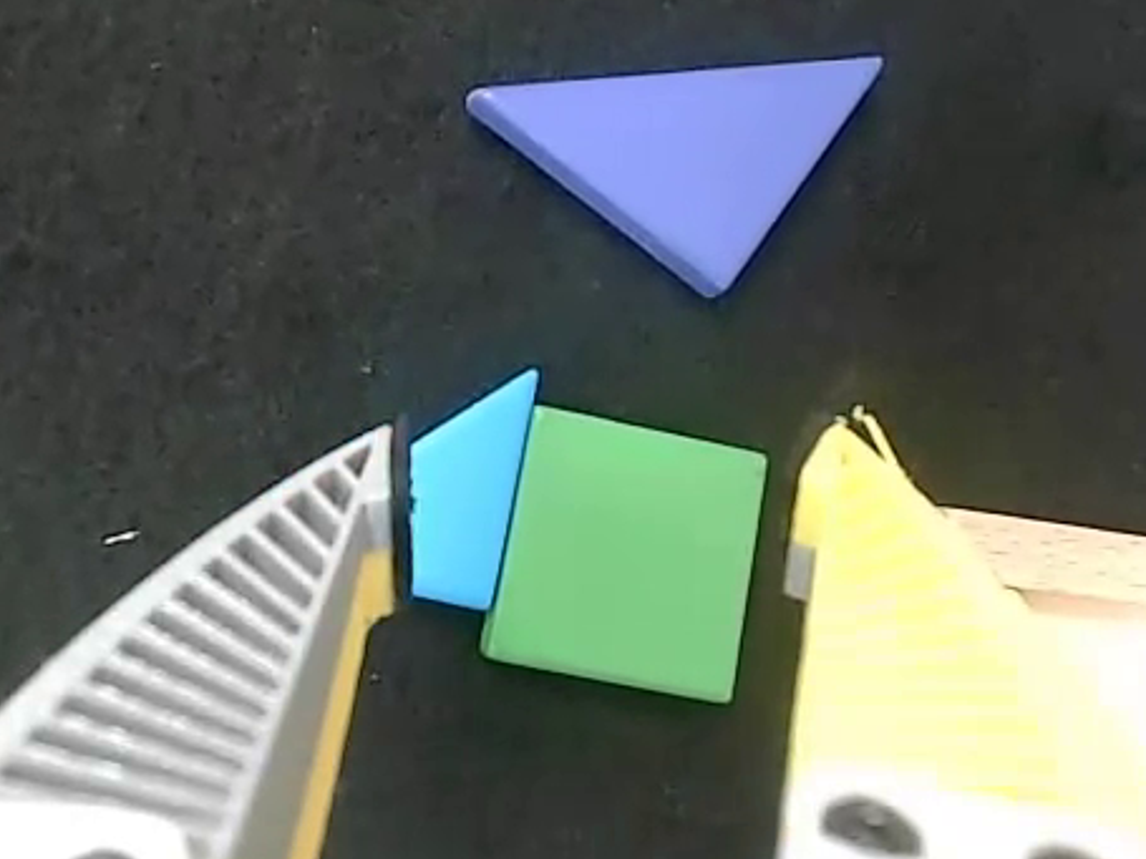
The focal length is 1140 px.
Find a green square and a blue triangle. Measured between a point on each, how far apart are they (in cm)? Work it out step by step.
Green square: at (625, 580), depth ~ 15.6 cm
Blue triangle: at (691, 162), depth ~ 16.9 cm
Difference in the image plane ~ 5.9 cm
Depth difference = 16.9 - 15.6 = 1.3 cm
Total distance = sqrt(difference in the image plane**2 + depth difference**2) = sqrt(5.9**2 + 1.3**2) = 6.0 cm
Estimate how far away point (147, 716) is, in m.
0.09
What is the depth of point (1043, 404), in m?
0.18
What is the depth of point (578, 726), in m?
0.16
